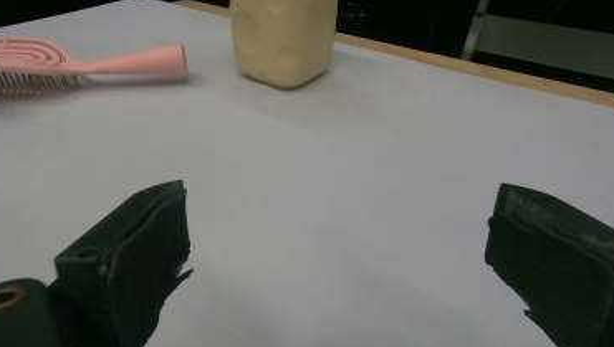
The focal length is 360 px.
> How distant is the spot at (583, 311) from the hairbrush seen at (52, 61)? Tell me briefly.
Estimated: 0.41 m.
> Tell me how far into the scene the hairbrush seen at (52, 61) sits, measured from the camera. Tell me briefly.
The depth is 0.33 m.
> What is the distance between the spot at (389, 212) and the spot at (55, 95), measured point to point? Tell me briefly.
0.32 m or so.
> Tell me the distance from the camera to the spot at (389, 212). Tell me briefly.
Looks like 0.22 m.
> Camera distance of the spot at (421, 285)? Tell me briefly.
Depth: 0.18 m.
